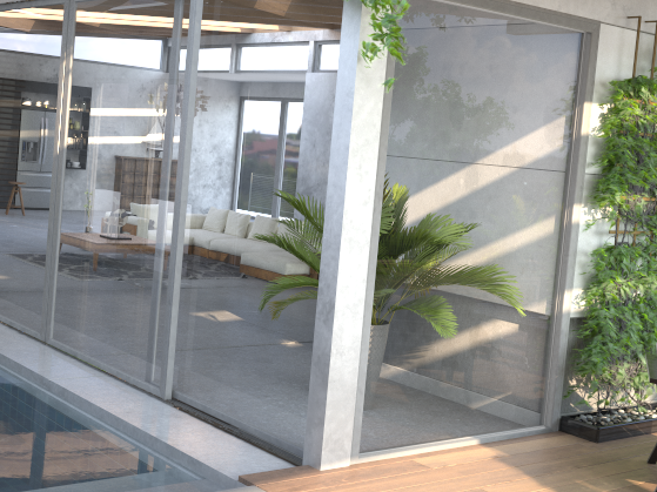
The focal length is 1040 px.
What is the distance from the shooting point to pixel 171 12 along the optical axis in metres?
6.79

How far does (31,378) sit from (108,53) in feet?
7.83

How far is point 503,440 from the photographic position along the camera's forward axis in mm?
6531

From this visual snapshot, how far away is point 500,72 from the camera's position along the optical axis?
6166 millimetres

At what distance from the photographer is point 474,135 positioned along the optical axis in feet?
20.0

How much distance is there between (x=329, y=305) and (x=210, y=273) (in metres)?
1.28

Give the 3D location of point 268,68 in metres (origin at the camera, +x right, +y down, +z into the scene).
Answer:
(-0.35, -1.05, 6.11)

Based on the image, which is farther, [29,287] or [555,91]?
[29,287]

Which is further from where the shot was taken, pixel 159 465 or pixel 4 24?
pixel 4 24

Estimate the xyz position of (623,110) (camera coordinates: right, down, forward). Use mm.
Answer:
(1861, -856, 6644)

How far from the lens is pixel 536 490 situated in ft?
18.4

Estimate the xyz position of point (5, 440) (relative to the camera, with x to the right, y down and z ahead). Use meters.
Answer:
(-1.82, 1.10, 5.83)

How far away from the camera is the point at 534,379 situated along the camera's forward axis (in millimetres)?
6740

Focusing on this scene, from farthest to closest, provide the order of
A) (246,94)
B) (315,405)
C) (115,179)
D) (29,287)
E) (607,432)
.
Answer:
1. (29,287)
2. (115,179)
3. (607,432)
4. (246,94)
5. (315,405)

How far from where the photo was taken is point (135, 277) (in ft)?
23.3

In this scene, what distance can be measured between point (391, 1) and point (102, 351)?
3.76 meters

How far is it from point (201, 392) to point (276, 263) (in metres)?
1.13

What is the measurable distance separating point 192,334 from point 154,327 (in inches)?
13.5

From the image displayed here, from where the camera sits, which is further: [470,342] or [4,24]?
[4,24]

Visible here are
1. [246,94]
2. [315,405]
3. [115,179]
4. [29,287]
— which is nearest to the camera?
[315,405]

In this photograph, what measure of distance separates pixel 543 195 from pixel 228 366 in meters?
2.23

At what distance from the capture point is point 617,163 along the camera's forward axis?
674 centimetres

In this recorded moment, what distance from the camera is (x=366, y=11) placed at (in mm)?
5364
